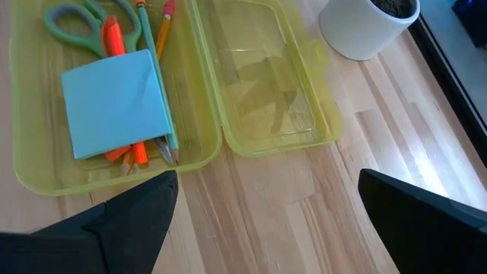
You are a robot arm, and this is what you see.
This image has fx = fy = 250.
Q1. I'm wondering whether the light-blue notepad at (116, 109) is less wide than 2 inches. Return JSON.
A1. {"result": false}

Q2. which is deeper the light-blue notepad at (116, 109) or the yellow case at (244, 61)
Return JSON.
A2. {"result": "yellow case"}

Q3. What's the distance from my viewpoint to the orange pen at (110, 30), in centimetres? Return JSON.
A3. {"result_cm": 22.1}

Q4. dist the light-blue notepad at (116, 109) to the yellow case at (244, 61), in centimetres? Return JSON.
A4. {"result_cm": 15.0}

